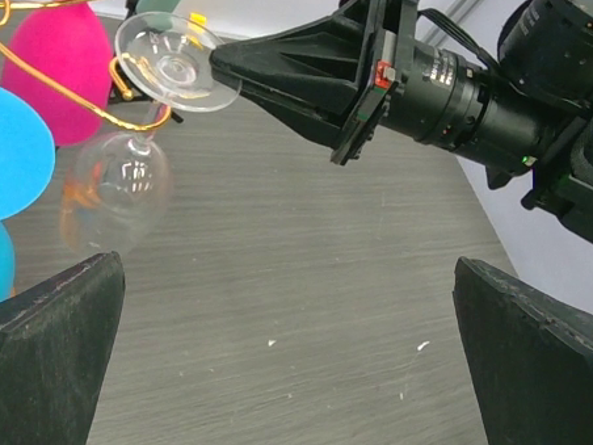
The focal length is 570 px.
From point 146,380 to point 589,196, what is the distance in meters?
0.436

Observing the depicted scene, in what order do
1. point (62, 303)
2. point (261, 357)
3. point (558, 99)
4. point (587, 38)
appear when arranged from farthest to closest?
point (261, 357), point (558, 99), point (587, 38), point (62, 303)

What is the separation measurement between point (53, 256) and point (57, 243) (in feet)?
0.053

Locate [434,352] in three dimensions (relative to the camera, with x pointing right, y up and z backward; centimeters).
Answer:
(18.9, -17.7, -78.5)

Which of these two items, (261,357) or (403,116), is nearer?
(403,116)

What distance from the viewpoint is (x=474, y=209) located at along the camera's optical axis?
1.012 metres

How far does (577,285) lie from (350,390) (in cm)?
46.5

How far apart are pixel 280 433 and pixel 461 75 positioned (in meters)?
0.434

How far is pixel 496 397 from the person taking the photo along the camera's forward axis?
120 millimetres

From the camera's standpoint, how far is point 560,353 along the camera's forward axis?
0.091 m

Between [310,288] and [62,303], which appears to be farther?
[310,288]

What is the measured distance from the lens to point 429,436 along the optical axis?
70.5 centimetres

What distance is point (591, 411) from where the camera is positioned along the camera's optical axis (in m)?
0.082

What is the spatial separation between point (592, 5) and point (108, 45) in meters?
0.323

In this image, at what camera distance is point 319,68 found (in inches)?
12.58

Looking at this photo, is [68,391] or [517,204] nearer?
[68,391]

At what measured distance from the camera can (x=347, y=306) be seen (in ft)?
2.458

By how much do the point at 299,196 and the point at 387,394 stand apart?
0.290 m

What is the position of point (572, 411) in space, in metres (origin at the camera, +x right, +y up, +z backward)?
(0.042, -0.029, -0.088)

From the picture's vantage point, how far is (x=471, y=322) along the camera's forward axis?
0.135 metres

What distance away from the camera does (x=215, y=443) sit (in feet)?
1.879

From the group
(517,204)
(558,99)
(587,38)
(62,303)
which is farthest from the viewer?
(517,204)

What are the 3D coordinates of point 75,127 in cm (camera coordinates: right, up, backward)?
(-17.2, 7.4, -43.5)
